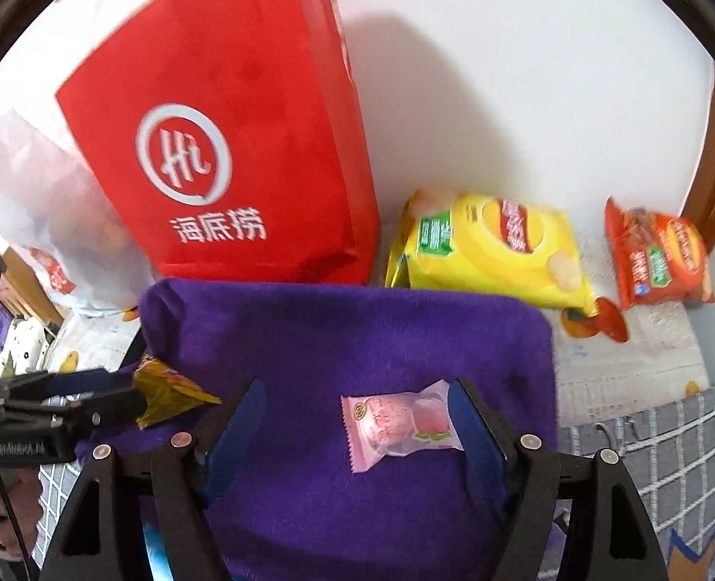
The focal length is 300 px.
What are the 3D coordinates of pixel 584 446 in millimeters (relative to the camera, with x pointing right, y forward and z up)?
(155, 138, -103)

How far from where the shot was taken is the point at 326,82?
0.427 ft

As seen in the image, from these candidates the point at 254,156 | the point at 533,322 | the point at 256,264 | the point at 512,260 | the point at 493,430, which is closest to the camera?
the point at 493,430

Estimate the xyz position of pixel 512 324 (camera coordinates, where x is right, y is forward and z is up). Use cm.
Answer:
(10.7, 18.6, -2.3)

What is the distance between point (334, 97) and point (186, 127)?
0.096m

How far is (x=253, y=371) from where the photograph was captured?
22.2 cm

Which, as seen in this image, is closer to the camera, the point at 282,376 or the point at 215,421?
the point at 215,421

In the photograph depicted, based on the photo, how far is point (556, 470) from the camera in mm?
53

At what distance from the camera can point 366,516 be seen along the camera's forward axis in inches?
5.59

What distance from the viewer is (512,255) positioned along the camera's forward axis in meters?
0.218

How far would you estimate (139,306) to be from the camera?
24.0cm

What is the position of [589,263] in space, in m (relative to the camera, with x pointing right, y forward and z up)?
(0.252, 0.253, 0.032)

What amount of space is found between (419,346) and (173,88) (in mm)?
243

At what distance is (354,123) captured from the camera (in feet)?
0.657

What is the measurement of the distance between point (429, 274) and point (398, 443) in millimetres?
124

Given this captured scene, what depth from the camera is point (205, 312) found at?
25.9cm

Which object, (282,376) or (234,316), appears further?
(234,316)

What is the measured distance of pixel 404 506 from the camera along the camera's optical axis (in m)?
0.143

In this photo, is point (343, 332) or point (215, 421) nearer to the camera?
point (215, 421)

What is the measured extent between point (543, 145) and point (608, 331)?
19.1cm

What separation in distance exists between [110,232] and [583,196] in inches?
20.91

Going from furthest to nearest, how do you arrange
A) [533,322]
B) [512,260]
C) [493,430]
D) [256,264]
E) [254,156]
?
[256,264], [512,260], [533,322], [254,156], [493,430]

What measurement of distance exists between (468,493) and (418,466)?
0.037 m
